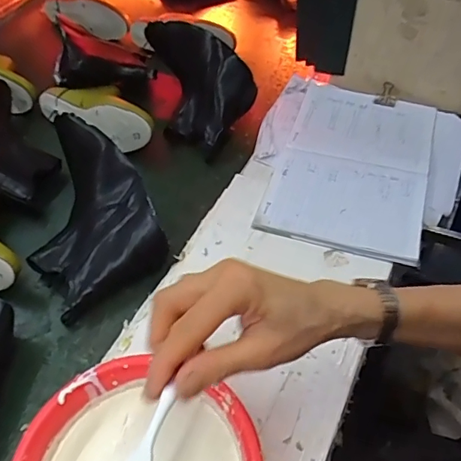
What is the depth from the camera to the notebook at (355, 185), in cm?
67.6
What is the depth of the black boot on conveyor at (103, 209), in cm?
60.7
